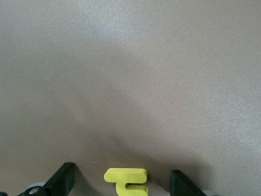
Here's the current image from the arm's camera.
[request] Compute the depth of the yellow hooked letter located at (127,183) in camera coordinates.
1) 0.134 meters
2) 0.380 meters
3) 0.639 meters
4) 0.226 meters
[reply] 1) 0.134 meters
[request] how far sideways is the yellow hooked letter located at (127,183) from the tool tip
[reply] 0.004 meters to the right
